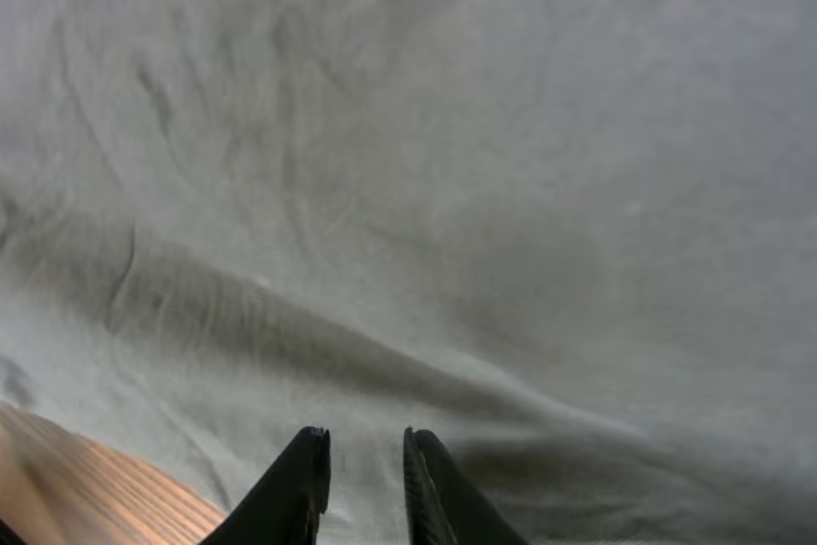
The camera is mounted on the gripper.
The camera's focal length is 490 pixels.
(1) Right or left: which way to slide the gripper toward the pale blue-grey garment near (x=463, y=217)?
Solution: Right.
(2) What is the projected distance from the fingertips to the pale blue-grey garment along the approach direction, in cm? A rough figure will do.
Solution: About 4 cm.
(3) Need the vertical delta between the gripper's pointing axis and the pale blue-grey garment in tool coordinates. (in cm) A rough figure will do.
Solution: Up: 3 cm.
